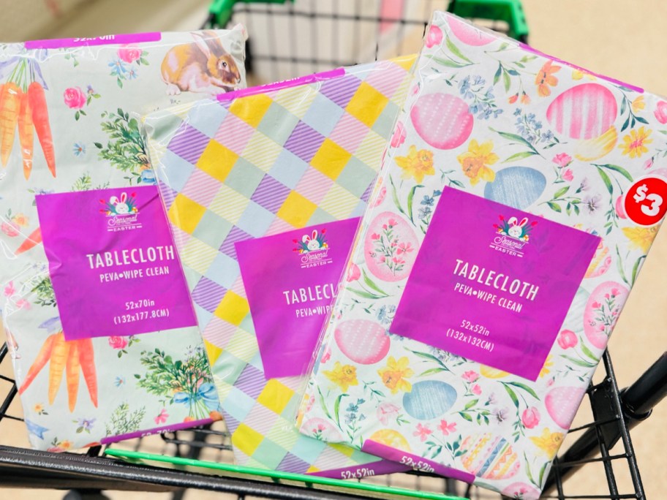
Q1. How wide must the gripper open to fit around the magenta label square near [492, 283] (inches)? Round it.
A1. Close to 5 in.

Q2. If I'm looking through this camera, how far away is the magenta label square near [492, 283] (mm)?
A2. Its depth is about 555 mm.

